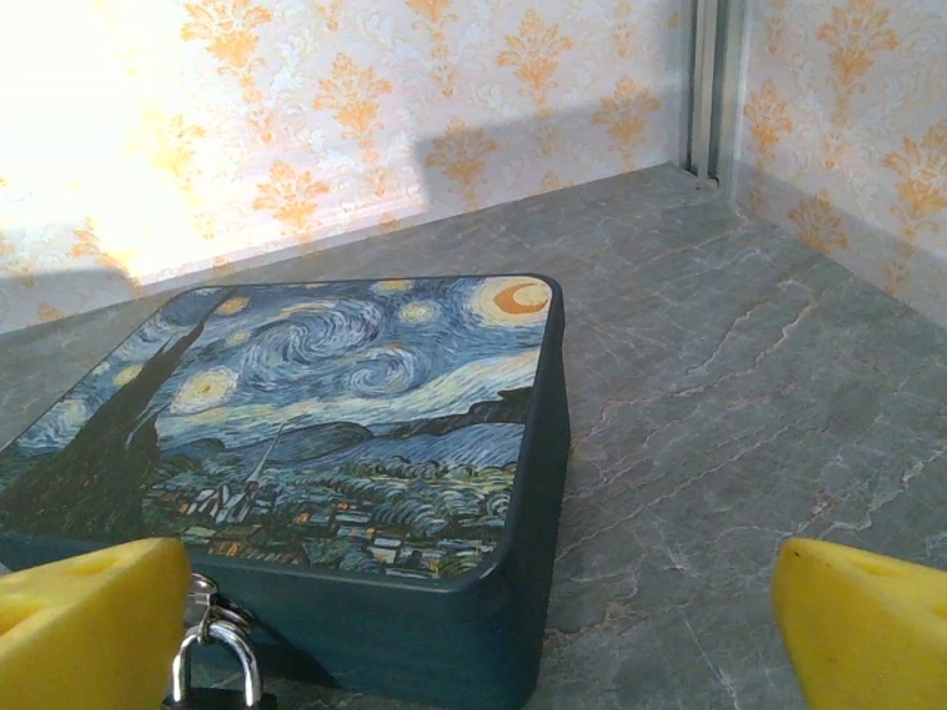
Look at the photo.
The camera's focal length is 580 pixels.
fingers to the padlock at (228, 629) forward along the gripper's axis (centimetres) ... 3.4
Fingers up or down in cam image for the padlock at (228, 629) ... down
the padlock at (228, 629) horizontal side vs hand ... left
